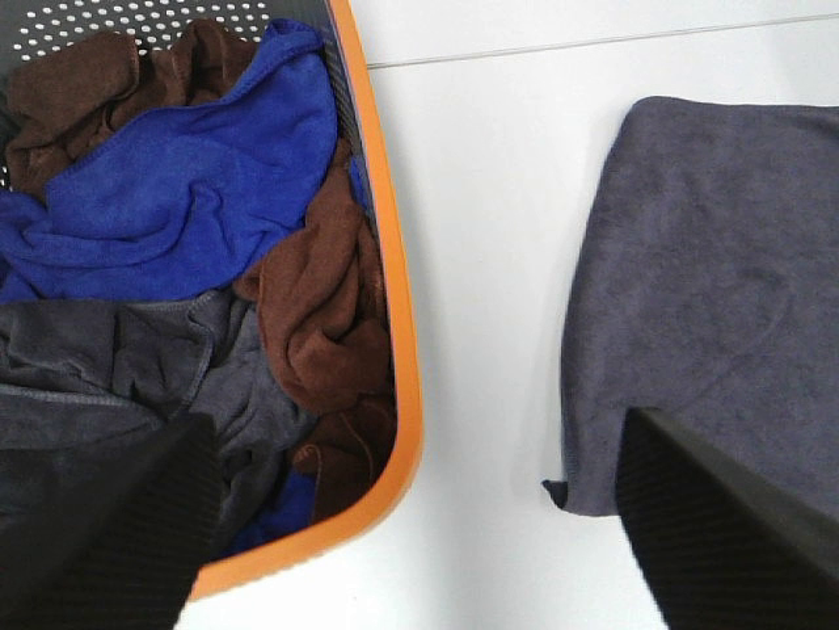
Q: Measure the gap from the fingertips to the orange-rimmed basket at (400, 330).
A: Approximately 0.15 meters.
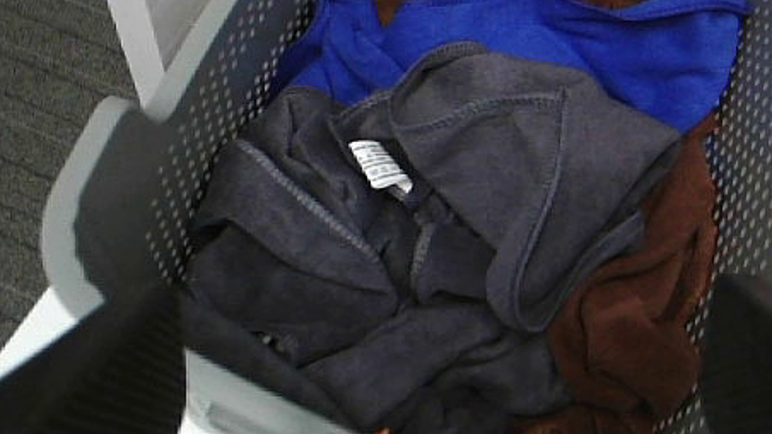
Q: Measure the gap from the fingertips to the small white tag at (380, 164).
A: Approximately 0.28 meters.
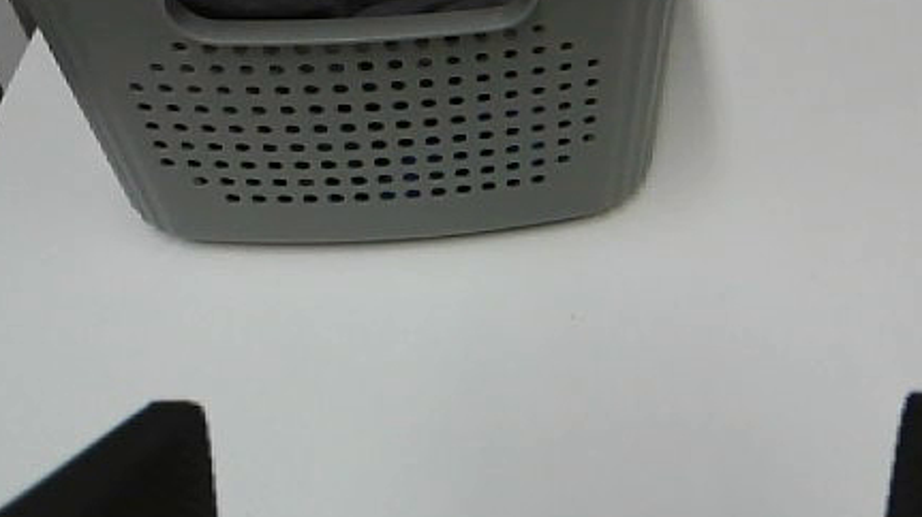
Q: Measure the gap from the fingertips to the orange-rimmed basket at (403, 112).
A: Approximately 0.28 meters.
